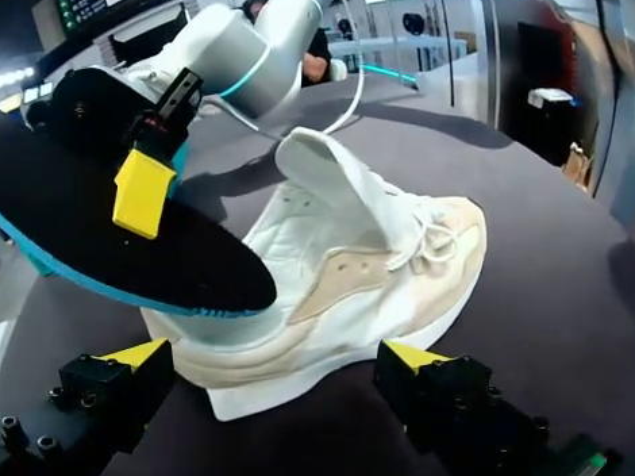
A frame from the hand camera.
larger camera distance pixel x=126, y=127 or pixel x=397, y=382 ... Pixel x=126, y=127.
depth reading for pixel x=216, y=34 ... 22.6cm.
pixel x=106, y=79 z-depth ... 13.2cm.
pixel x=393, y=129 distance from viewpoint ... 51.9cm.
